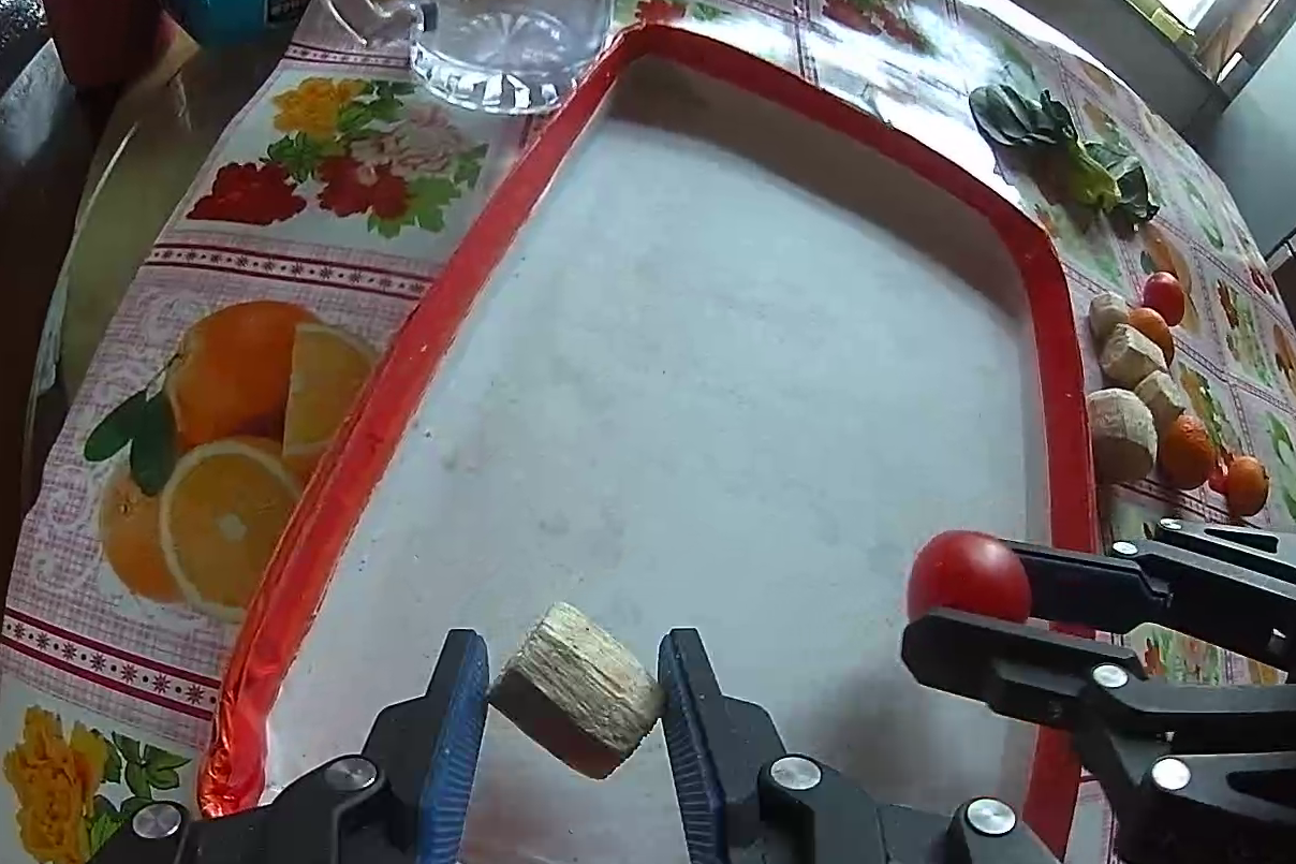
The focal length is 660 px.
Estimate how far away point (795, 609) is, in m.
0.17
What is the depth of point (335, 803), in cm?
7.1
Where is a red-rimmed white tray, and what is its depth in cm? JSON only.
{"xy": [432, 333], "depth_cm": 15.3}
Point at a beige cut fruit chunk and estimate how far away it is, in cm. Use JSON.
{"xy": [579, 703], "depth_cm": 10.5}
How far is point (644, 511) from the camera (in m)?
0.17
